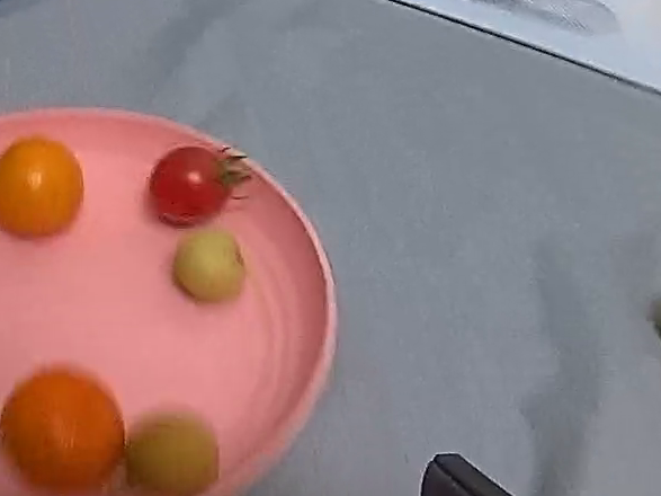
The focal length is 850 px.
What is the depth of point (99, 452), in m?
0.251
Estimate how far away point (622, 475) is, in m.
0.266
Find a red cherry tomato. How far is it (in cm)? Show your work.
Location: (190, 184)
Opposite edges: (159, 216), (224, 151)
Size in pixels = sqrt((224 - 159)**2 + (216 - 151)**2) = 92 px
Real size ~ 3.8 cm
Distance from the camera = focal length * real size / size in pixels = 850 * 3.8 / 92 = 35.1 cm
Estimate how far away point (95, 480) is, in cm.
25.3
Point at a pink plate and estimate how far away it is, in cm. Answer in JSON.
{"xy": [90, 300], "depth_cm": 31.8}
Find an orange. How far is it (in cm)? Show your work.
Location: (59, 423)
Opposite edges: (25, 381), (103, 481)
Size in pixels = sqrt((103 - 25)**2 + (481 - 381)**2) = 127 px
Real size ~ 3.9 cm
Distance from the camera = focal length * real size / size in pixels = 850 * 3.9 / 127 = 26.1 cm
